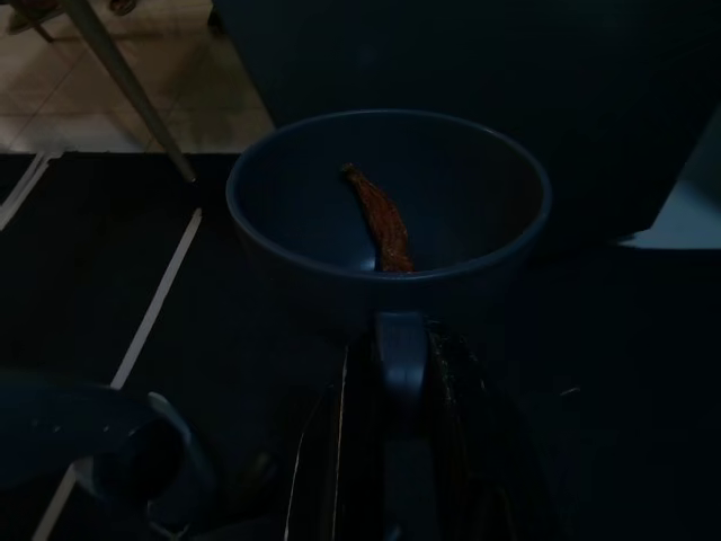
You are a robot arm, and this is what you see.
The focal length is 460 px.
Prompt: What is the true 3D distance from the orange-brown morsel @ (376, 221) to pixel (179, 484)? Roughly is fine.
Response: About 0.44 metres

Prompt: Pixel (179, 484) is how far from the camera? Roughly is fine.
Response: About 0.48 metres

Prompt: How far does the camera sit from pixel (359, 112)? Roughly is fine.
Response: About 0.16 metres

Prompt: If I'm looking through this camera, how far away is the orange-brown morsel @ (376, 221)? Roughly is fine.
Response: About 0.17 metres

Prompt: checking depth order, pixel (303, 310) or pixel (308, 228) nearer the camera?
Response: Pixel (303, 310)

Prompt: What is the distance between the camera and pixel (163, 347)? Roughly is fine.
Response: About 0.93 metres

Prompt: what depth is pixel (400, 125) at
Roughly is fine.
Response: About 0.17 metres

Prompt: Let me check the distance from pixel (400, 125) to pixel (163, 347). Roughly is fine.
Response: About 0.89 metres

